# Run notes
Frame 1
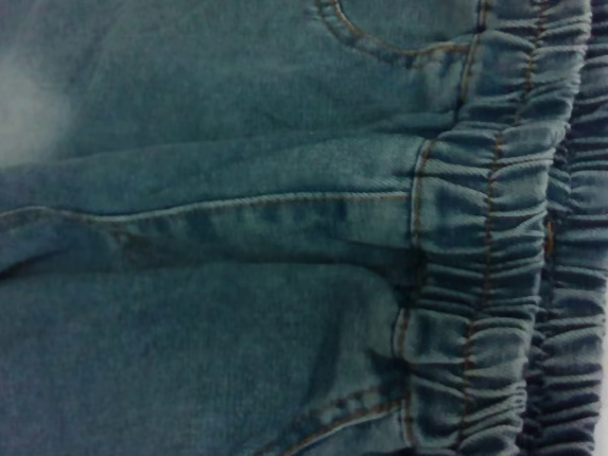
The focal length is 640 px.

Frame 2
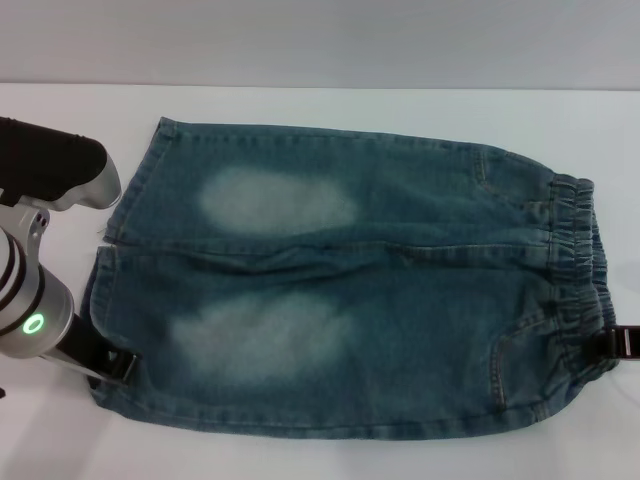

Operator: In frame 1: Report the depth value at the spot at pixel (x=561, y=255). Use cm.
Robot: 22.3 centimeters
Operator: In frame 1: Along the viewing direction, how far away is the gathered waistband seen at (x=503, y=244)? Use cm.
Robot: 21.5 centimeters
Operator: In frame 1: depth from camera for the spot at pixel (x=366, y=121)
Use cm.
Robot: 26.9 centimeters
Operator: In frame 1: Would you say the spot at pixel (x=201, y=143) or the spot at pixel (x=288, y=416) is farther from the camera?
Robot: The spot at pixel (x=201, y=143)
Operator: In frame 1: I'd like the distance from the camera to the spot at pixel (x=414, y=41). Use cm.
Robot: 27.5 centimeters
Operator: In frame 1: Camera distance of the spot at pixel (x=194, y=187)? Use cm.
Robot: 25.9 centimeters
